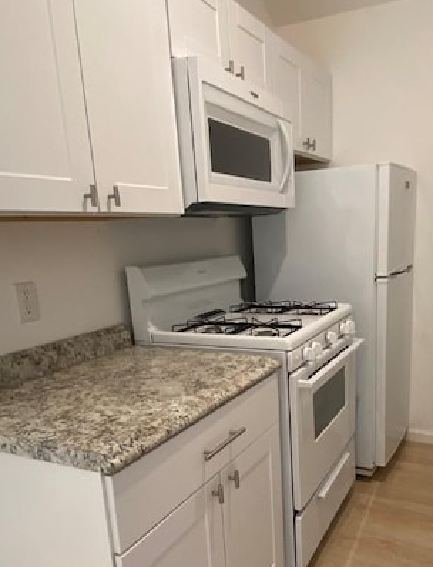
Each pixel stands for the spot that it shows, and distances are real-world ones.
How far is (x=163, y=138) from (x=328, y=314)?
0.94 m

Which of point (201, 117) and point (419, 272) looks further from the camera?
point (419, 272)

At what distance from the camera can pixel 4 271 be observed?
159cm

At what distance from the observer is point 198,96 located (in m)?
1.70

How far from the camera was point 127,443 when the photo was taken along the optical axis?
1.02 meters

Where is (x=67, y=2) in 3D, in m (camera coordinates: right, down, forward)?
(-0.35, -0.66, 1.36)

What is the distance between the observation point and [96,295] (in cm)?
188

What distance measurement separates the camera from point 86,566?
105 centimetres

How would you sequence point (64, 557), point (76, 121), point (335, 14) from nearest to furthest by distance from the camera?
point (64, 557)
point (76, 121)
point (335, 14)

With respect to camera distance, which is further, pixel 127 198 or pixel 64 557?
pixel 127 198

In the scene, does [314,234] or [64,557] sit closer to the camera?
[64,557]

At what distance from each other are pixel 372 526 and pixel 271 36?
2.22m

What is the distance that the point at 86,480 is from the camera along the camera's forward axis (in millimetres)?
1013

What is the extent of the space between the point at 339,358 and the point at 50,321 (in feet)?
3.60

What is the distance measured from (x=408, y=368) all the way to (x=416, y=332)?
8.8 inches

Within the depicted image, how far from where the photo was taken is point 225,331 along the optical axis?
74.3 inches

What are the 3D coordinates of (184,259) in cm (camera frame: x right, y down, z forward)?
(-13, -9, 238)

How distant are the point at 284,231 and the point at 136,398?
4.87ft

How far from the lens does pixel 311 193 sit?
8.15 feet

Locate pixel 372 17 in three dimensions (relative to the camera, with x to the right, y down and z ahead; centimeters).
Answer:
(86, -141, 285)

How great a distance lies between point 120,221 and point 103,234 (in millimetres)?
99

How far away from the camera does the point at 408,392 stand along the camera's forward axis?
2.87 meters

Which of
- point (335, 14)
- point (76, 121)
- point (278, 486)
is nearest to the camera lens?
point (76, 121)
